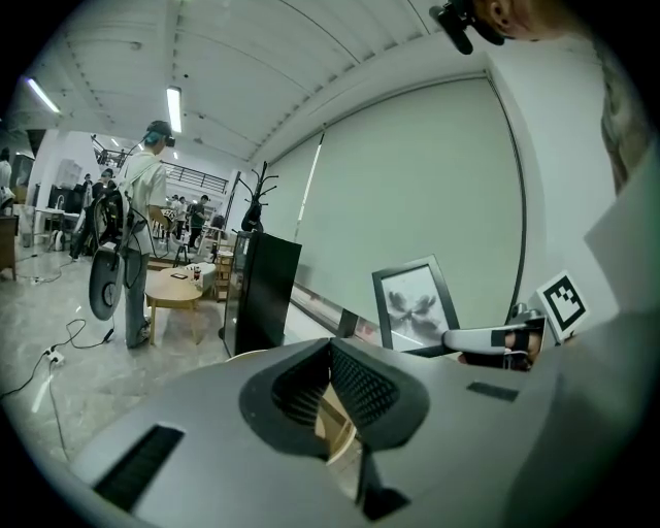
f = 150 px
> If I'm looking through this camera, how far away is the spot at pixel (195,178) (m)? Number only.
4.79
> So how far away from us is the spot at pixel (271,307) in this picture (m)? Number only.
1.10
> Need to know if the spot at pixel (314,125) is further from the camera than the spot at pixel (254,275). Yes or no?
yes
> Length of the straight line joining the spot at pixel (271,307) and the spot at pixel (314,125) (m)? Number only.
2.25
> What is the distance between the camera and the spot at pixel (304,131) (m)? Number only.
1.81
> I want to know how far the spot at pixel (319,125) is from the spot at pixel (254,275). [m] Number only.
2.04
> If I'm looking through this camera, how far away is the spot at pixel (319,125) (m)? Number only.
1.64
> Find the depth of the spot at pixel (371,234). [m] Number only.
1.02
